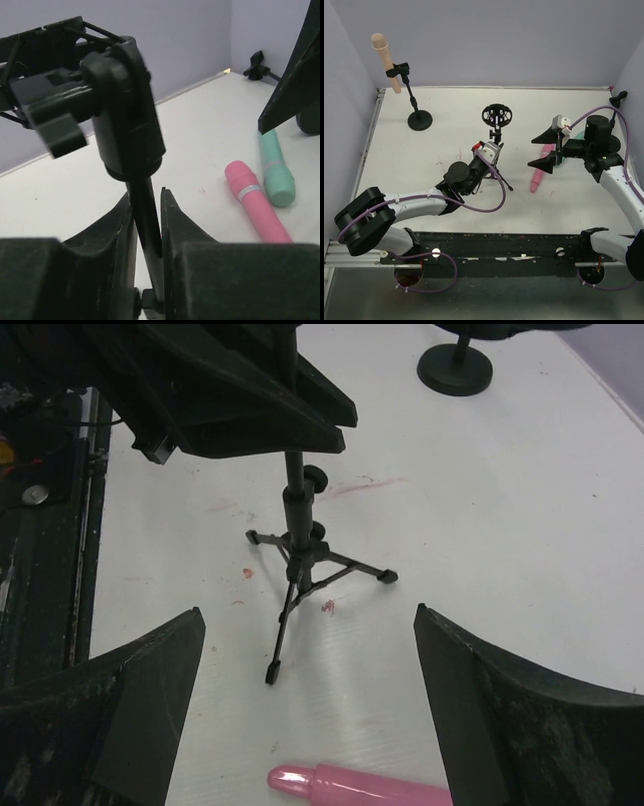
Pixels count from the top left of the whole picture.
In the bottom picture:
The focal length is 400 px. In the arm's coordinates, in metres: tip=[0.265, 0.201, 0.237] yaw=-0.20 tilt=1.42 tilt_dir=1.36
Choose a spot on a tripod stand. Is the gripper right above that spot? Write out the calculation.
Tripod stand: at (300, 560)
Going straight down, the gripper lands at: (310, 724)
Gap right in the picture ≈ -0.007 m
Gap up in the picture ≈ 0.084 m
Picture right, in the arm's axes = (cos(yaw), sin(yaw)) = (cos(-0.20), sin(-0.20)) = (0.980, -0.199)
Picture up, in the arm's axes = (-sin(yaw), cos(yaw)) = (0.199, 0.980)
Move = gap right × picture right + gap up × picture up = -0.007 × (0.980, -0.199) + 0.084 × (0.199, 0.980) = (0.010, 0.084) m
New position = tip + move = (0.265, 0.201) + (0.010, 0.084) = (0.275, 0.285) m
Distance to move = √(0.010² + 0.084²) = 0.085 m
Lined up (within 0.02 m)? 0.085 ≥ 0.02, so no
